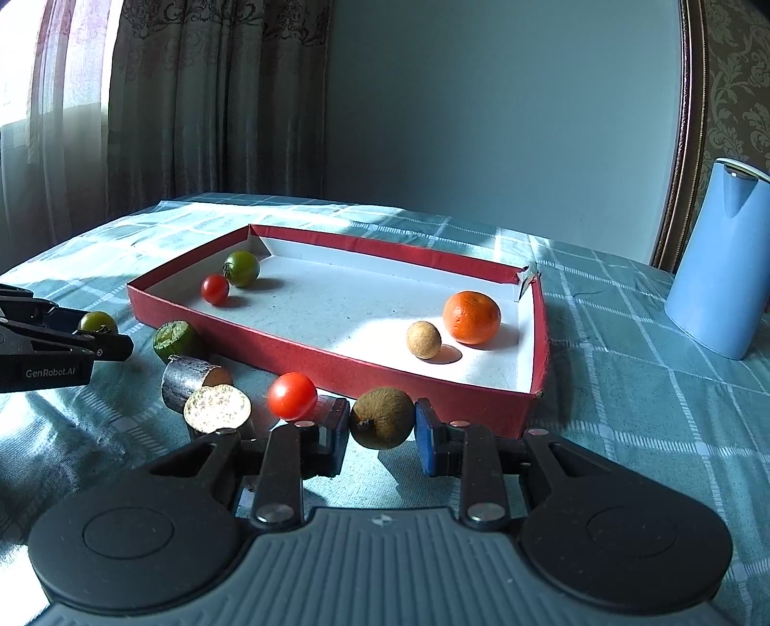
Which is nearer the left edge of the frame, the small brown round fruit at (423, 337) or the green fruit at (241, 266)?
the green fruit
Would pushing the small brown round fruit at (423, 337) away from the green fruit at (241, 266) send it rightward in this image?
yes
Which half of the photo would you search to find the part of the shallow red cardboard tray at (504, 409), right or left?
right
